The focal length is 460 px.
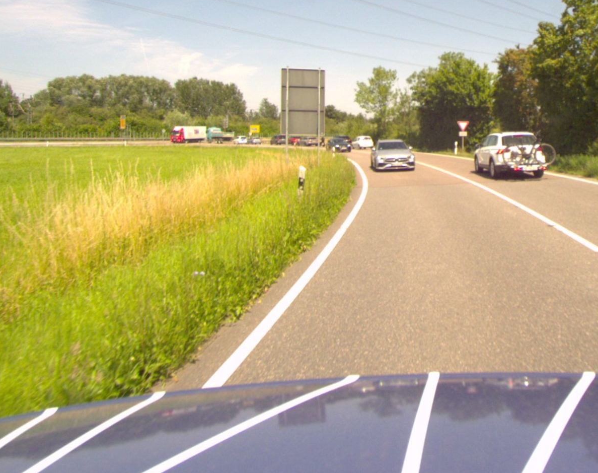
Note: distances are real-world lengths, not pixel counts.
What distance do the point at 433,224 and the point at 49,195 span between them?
2045cm

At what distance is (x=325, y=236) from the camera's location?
8137 mm

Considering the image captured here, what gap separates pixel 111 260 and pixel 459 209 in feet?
22.3

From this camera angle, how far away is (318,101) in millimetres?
19475

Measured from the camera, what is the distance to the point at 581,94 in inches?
668

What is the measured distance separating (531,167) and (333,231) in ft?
25.6

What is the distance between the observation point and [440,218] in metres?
9.14

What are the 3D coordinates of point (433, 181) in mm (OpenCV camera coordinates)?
(4944, -1890, 16452)

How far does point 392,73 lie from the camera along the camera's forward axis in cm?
5715

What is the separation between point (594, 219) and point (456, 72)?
28.7m

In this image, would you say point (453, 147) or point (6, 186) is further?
point (453, 147)

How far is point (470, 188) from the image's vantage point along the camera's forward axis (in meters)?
13.4

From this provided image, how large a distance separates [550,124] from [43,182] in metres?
26.9

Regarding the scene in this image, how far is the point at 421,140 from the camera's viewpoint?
4474cm

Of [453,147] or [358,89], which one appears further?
[358,89]

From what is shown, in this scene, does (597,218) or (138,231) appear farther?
(597,218)

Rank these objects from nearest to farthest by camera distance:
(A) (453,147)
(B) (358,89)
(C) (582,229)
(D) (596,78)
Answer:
(C) (582,229) < (D) (596,78) < (A) (453,147) < (B) (358,89)

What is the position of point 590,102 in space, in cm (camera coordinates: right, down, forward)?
(1209, -532, 1628)

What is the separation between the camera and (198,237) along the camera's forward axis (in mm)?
8235

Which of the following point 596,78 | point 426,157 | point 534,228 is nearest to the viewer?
point 534,228

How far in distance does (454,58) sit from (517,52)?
50.5ft

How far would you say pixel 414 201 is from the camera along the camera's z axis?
458 inches

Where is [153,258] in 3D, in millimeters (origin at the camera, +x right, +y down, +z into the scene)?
(-1747, 227, 6948)
